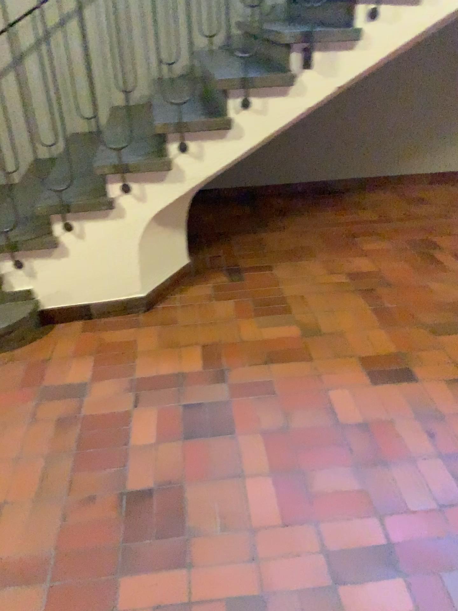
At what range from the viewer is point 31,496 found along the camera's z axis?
1.73 meters

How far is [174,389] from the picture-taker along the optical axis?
219cm

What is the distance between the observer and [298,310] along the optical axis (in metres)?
2.70

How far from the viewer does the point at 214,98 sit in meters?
2.50

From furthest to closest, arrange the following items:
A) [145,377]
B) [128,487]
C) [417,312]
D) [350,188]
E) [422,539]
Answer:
1. [350,188]
2. [417,312]
3. [145,377]
4. [128,487]
5. [422,539]

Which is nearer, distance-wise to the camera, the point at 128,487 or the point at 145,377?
the point at 128,487

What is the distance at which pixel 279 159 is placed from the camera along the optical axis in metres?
4.20

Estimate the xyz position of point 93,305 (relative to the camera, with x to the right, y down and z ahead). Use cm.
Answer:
(-72, 4, 271)

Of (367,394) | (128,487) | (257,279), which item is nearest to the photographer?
(128,487)

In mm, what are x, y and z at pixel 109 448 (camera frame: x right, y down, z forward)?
(-444, 563, 1900)

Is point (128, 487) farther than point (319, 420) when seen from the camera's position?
No

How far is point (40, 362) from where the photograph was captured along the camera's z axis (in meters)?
2.38

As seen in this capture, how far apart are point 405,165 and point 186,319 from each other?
276 cm

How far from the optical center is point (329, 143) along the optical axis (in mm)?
4199

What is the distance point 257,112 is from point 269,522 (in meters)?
1.75

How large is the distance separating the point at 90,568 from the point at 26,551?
22cm

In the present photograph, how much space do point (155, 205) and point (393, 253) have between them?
1632 millimetres

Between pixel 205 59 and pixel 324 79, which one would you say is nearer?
pixel 324 79

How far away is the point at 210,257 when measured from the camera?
3307 millimetres

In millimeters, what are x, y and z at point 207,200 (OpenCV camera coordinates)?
(-171, -820, 4215)

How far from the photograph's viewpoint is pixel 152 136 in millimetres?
2391

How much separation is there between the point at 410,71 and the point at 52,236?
311cm

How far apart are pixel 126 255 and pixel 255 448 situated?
1233 mm
